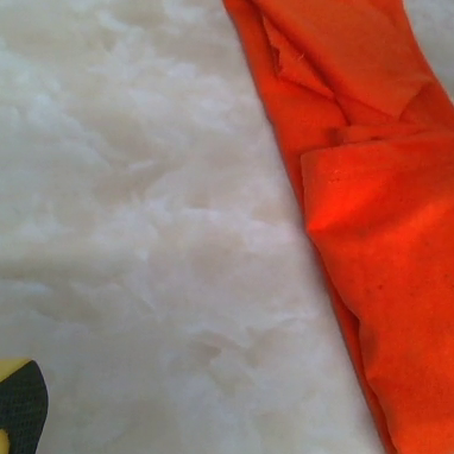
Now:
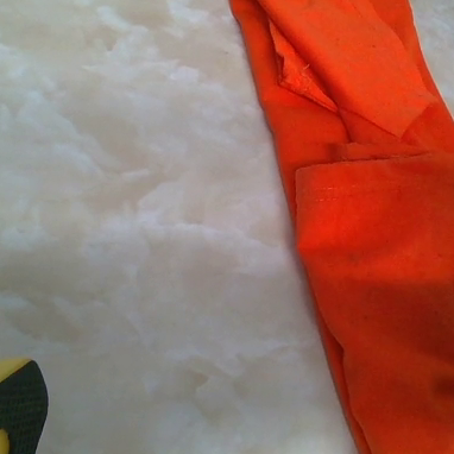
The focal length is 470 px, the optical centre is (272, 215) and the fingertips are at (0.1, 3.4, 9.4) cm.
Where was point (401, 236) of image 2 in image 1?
[407, 212]
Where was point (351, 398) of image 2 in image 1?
[366, 366]
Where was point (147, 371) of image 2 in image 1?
[164, 345]
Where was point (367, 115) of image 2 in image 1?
[364, 99]
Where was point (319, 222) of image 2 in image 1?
[327, 204]
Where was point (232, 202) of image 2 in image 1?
[235, 186]
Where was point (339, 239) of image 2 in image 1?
[347, 218]
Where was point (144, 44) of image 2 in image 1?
[142, 44]
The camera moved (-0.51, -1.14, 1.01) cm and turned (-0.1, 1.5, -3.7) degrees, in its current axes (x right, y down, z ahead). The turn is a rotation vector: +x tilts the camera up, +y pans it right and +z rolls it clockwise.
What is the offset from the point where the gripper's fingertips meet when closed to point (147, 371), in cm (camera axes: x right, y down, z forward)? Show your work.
Match in image 1: (164, 345)
Lens distortion: small
With the camera's turn undone = (164, 345) rotated by (0.1, -1.5, 3.7) degrees = (143, 337)
Disparity in y = 337 - 371 = -34 px
Pixels from centre = 337 - 215 = 122 px
Depth = (focal length · move down - pixels from centre · move ahead) / disparity = (470 · (-1.14) - 122 · 1.01) / (-34) = (-535.8 - 123.22) / (-34) = -659.02 / (-34) = 19.4 cm
Right of the camera = (x - centre x) · depth / focal length = (147 - 272) · 19.4 / 470 = -5.2 cm
Down from the camera = (y - centre y) · depth / focal length = (371 - 215) · 19.4 / 470 = 6.4 cm
From the fingertips = (right, down, depth) - fingertips = (-5.2, 6.4, 19.4) - (0.1, 3.4, 9.4) = (-5.3, 3.0, 10.0) cm
Between the fingers? no
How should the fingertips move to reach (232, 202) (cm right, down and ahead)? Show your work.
Match in image 1: (235, 186)
Lens distortion: small
With the camera's turn undone = (235, 186) rotated by (0.1, -1.5, 3.7) degrees = (225, 182)
Disparity in y = 182 - 202 = -20 px
Pixels from centre = 182 - 215 = -33 px
Depth = (focal length · move down - pixels from centre · move ahead) / disparity = (470 · (-1.14) - (-33) · 1.01) / (-20) = (-535.8 - (-33.33)) / (-20) = -502.47 / (-20) = 25.1 cm
Right of the camera = (x - centre x) · depth / focal length = (232 - 272) · 25.1 / 470 = -2.1 cm
Down from the camera = (y - centre y) · depth / focal length = (202 - 215) · 25.1 / 470 = -0.7 cm
From the fingertips = (right, down, depth) - fingertips = (-2.1, -0.7, 25.1) - (0.1, 3.4, 9.4) = (-2.2, -4.1, 15.7) cm
Between the fingers? no
